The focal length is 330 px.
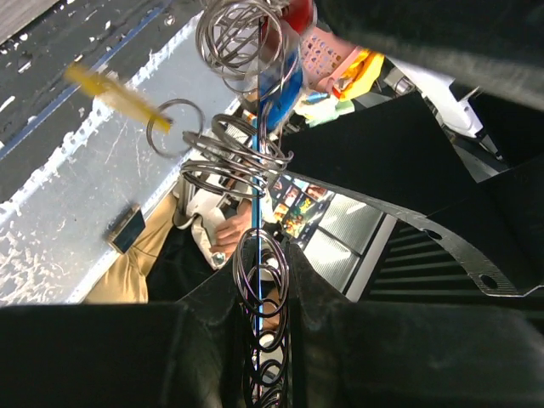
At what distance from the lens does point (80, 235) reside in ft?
1.412

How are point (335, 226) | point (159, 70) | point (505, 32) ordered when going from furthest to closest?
point (335, 226)
point (159, 70)
point (505, 32)

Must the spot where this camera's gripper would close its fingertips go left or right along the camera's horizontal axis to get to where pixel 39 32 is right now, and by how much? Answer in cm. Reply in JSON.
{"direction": "left", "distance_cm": 13.3}

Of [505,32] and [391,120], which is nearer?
[505,32]

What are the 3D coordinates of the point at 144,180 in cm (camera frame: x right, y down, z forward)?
(-20.5, -4.0, 53.2)

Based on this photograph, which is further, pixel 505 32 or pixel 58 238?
pixel 58 238

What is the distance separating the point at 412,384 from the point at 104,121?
341 mm

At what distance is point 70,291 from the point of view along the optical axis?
541mm

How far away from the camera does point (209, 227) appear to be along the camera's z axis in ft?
3.340

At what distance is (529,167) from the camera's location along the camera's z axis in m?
0.123

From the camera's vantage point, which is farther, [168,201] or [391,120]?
[168,201]

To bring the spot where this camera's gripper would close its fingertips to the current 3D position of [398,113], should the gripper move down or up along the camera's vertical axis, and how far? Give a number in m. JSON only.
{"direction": "up", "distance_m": 0.057}

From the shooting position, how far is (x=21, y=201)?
0.271 m

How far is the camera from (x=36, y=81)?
0.210m

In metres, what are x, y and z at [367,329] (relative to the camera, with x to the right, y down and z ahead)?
(0.009, 0.012, 0.033)

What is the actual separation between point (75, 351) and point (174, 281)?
3.218ft

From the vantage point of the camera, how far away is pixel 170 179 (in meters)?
0.685

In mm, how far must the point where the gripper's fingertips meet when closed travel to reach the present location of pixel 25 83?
184

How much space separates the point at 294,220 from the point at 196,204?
2944 millimetres

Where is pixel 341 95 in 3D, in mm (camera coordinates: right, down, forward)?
(167, -266, 806)

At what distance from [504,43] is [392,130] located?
0.089 metres

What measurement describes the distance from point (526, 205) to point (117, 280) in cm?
75.9

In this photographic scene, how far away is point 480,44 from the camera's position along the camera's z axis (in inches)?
2.19

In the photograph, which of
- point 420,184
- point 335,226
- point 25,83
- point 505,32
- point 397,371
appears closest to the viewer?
point 397,371

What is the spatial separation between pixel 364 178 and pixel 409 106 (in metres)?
0.043

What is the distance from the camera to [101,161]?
35.7 cm

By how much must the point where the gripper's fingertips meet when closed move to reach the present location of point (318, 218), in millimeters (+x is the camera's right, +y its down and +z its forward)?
(548, 143, 3803)
